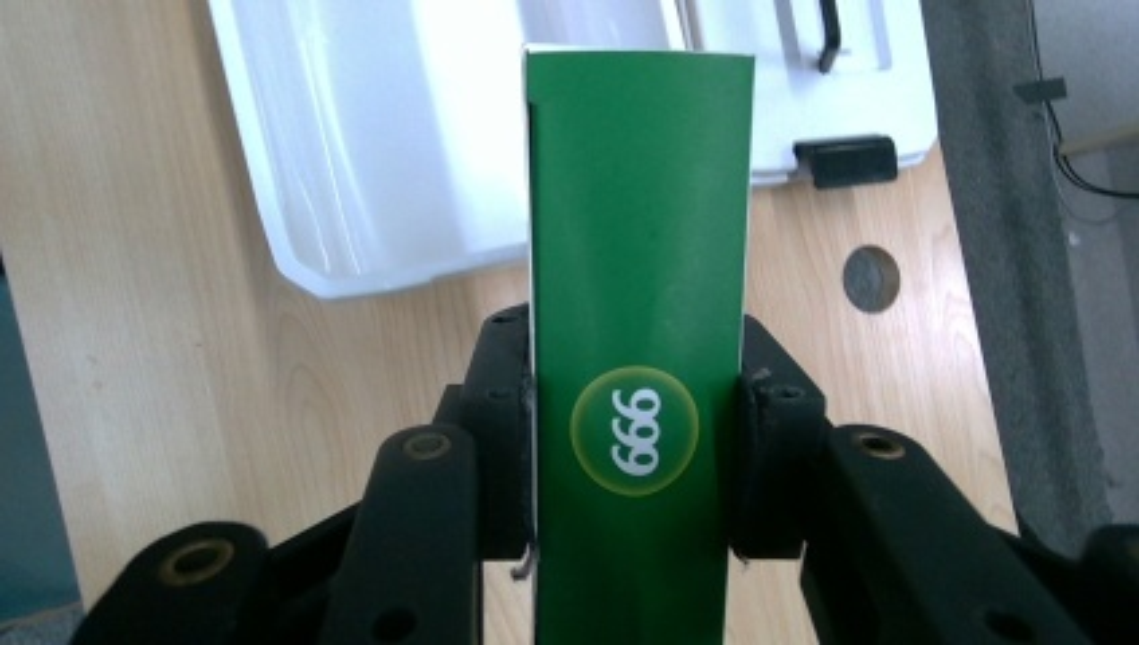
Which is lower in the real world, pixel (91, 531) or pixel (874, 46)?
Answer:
Pixel (91, 531).
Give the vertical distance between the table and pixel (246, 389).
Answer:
0 centimetres.
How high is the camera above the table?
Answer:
35 centimetres.
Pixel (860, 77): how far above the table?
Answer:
3 centimetres.
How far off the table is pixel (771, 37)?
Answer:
3 centimetres.
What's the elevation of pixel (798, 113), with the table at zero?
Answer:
3 centimetres.
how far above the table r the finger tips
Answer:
25 centimetres.
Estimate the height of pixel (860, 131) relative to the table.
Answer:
3 centimetres.
